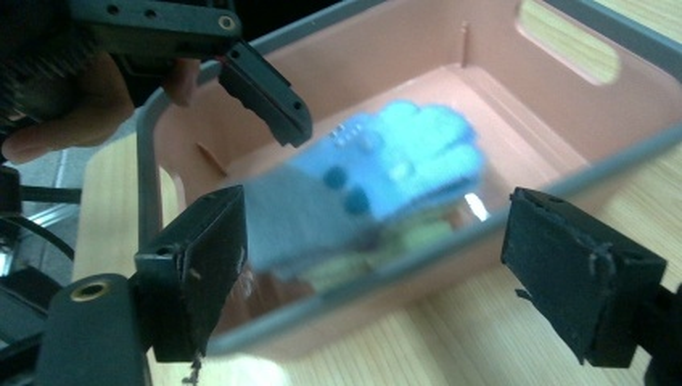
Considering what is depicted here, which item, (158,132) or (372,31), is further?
(372,31)

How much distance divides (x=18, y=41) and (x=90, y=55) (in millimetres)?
17

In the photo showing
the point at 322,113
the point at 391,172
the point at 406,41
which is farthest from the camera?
the point at 322,113

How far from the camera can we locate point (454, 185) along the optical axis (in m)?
0.167

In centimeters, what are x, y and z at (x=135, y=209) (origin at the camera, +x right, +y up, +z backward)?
(-18.0, -1.5, -30.7)

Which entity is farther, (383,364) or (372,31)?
(372,31)

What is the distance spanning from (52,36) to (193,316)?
0.102 m

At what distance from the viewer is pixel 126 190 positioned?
0.322m

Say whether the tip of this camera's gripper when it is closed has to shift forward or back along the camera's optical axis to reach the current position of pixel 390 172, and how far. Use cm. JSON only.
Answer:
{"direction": "forward", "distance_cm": 6.5}

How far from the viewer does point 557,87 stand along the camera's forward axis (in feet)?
0.754

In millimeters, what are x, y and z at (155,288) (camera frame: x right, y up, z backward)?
(-33, -17, -63)

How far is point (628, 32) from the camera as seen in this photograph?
17.4 centimetres

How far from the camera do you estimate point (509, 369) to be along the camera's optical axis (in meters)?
0.181

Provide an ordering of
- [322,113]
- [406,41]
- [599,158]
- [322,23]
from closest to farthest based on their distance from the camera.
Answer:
[599,158] < [322,23] < [406,41] < [322,113]

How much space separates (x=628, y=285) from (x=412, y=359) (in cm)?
15.3

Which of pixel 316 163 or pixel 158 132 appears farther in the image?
pixel 158 132

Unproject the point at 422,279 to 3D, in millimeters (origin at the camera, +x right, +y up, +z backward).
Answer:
(39, -41, -166)

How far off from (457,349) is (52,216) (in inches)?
57.95

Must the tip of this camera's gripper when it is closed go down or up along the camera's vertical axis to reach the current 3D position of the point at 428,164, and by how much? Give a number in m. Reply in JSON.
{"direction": "up", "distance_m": 0.020}

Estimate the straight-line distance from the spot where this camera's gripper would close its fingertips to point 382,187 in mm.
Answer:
64

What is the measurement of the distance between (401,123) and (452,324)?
11.7cm

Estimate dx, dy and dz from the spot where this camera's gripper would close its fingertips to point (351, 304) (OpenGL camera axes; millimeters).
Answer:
(-4, -38, -25)

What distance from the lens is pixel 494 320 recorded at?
19.4 cm

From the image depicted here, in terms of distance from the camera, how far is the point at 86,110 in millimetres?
145

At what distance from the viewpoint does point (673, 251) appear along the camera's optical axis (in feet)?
0.633

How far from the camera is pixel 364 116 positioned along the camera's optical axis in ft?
0.670
